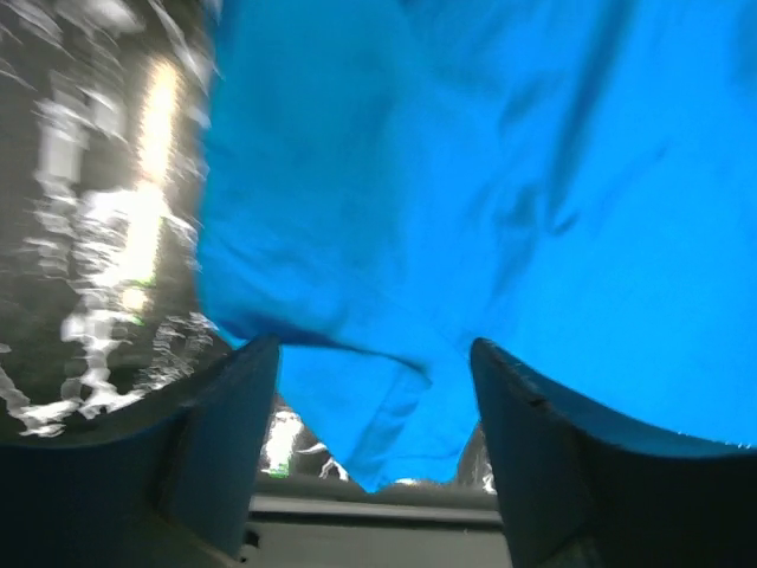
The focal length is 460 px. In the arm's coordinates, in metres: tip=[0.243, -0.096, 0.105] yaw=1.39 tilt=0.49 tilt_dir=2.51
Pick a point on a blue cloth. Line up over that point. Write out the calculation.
Blue cloth: at (524, 174)
Going straight down, the gripper lands at: (335, 252)
Offset right in the picture ≈ 0.097 m
Offset up in the picture ≈ 0.036 m
Picture right, in the arm's axes = (cos(yaw), sin(yaw)) = (cos(1.39), sin(1.39)) = (0.180, 0.984)
Picture up, in the arm's axes = (-sin(yaw), cos(yaw)) = (-0.984, 0.180)
Move = offset right × picture right + offset up × picture up = 0.097 × (0.180, 0.984) + 0.036 × (-0.984, 0.180) = (-0.018, 0.102) m
New position = tip + move = (0.243, -0.096) + (-0.018, 0.102) = (0.225, 0.006) m
Distance to move = √((-0.018)² + 0.102²) = 0.104 m
Lined up before the move (within 0.02 m)? 0.104 ≥ 0.02, so no
